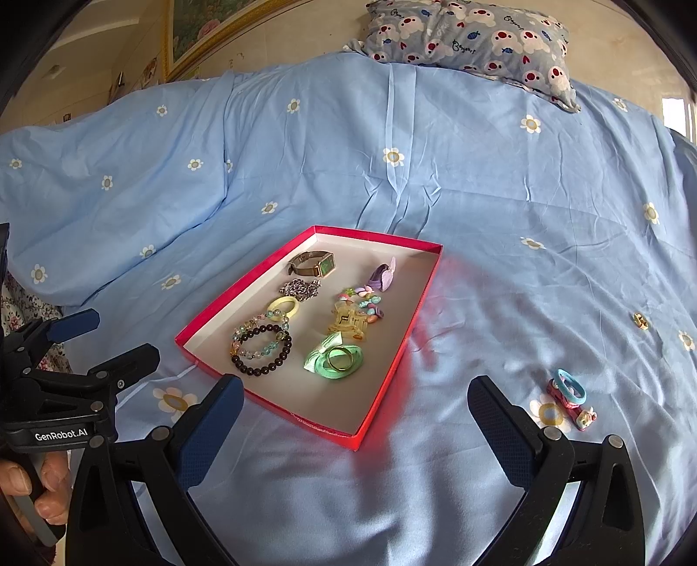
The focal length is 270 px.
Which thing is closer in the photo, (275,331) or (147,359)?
(147,359)

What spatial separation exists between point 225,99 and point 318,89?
0.42 meters

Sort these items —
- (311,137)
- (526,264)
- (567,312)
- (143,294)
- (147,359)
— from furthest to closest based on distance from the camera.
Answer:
(311,137) → (143,294) → (526,264) → (567,312) → (147,359)

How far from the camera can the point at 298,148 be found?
0.59 meters

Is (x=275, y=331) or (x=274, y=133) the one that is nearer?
(x=275, y=331)

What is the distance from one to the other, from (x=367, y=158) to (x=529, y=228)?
0.36 m

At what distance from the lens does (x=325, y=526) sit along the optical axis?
116 mm

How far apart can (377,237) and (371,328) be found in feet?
0.56

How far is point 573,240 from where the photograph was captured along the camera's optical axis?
1.129ft

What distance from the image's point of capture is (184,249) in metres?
0.54

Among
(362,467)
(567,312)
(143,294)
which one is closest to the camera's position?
(362,467)

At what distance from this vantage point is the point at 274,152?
629 mm

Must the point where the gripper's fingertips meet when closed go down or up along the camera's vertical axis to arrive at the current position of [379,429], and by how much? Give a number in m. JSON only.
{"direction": "down", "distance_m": 0.058}

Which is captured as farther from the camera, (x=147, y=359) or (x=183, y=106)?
(x=183, y=106)

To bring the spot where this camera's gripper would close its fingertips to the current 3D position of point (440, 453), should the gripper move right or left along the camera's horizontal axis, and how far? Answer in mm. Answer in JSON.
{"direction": "right", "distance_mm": 57}

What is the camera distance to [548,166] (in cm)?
38.4

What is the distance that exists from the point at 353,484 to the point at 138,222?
0.75 meters

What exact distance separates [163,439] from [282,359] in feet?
0.62

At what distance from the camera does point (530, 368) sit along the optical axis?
20.2 centimetres

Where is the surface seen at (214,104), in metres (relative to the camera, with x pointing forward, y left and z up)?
(0.651, 0.486, 0.674)

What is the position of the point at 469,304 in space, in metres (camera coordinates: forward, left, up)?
(0.289, -0.133, -0.006)

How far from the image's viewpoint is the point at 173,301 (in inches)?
14.39

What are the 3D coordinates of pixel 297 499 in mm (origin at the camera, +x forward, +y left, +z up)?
(132, 36, -127)

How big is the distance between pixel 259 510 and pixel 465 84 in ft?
2.43

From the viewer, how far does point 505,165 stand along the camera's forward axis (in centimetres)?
42.9

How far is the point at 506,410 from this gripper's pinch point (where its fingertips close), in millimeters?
76

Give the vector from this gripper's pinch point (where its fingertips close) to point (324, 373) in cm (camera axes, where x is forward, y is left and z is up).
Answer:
(8.8, 2.6, -2.7)
